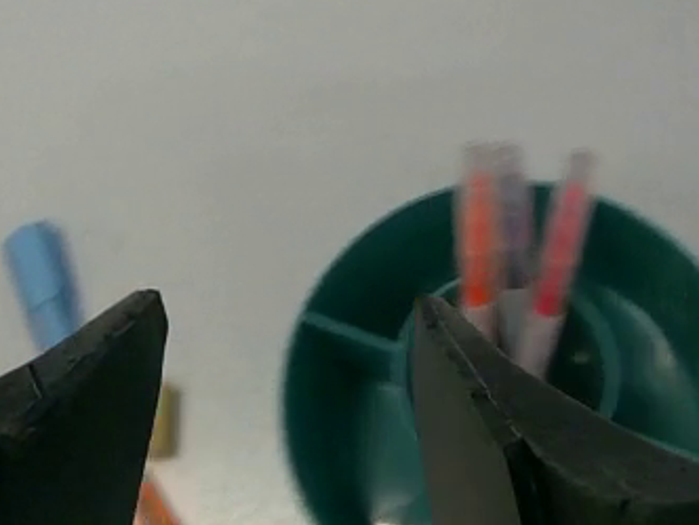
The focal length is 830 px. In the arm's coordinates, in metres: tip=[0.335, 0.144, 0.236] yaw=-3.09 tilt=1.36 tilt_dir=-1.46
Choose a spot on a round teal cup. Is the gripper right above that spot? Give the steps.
Round teal cup: pixel (649, 351)
Where the gripper would land: (438, 498)
Offset right in the picture ≈ 0.088 m
Offset up in the picture ≈ 0.048 m
Picture right, in the arm's axes = (cos(yaw), sin(yaw)) = (cos(-3.09), sin(-3.09)) = (-0.999, -0.052)
Picture up, in the arm's axes = (-sin(yaw), cos(yaw)) = (0.052, -0.999)
Move = offset right * picture right + offset up * picture up = 0.088 * (-0.999, -0.052) + 0.048 * (0.052, -0.999) = (-0.085, -0.053) m
Target = tip + move = (0.335, 0.144) + (-0.085, -0.053) = (0.250, 0.091) m
Distance to move = sqrt((-0.085)^2 + (-0.053)^2) = 0.100 m
Lined up (within 0.02 m)? 0.100 >= 0.02, so no
